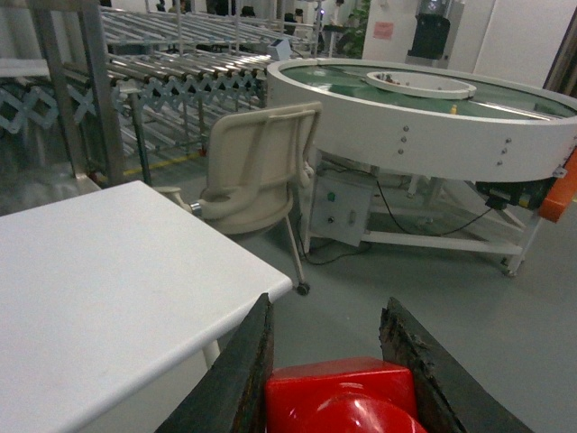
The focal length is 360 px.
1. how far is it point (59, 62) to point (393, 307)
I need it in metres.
About 1.527 metres.
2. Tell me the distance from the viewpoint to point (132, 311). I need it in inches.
Close to 19.2 inches.
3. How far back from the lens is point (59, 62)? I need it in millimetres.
Looks like 1236 millimetres.
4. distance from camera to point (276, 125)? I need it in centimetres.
It's roughly 106.5 centimetres from the lens.
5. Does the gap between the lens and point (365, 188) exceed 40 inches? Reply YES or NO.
YES
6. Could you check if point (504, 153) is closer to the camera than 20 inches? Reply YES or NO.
NO
